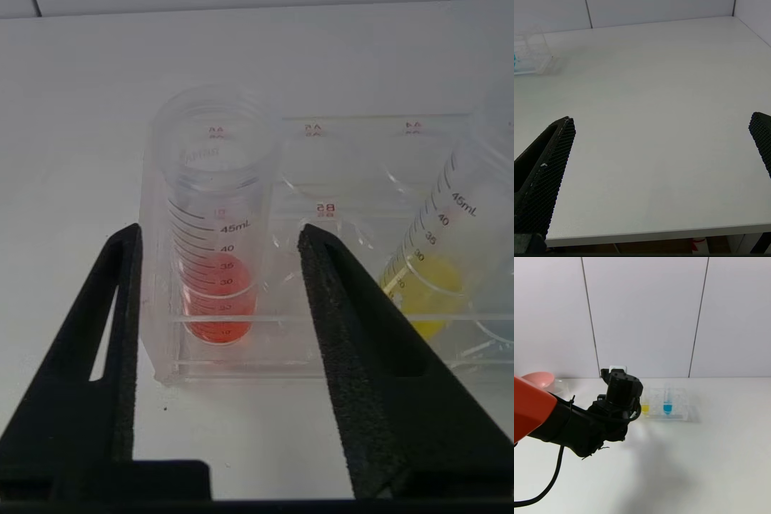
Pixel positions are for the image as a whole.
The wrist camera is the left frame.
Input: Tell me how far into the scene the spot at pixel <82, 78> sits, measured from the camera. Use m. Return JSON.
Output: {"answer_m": 0.290}
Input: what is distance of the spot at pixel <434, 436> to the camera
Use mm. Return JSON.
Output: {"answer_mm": 70}
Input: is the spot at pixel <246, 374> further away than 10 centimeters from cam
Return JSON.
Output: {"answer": true}
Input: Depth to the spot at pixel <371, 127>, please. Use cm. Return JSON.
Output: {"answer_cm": 28.6}
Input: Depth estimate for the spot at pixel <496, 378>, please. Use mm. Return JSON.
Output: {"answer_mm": 219}
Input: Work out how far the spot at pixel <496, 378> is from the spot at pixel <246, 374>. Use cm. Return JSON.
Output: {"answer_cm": 10.9}
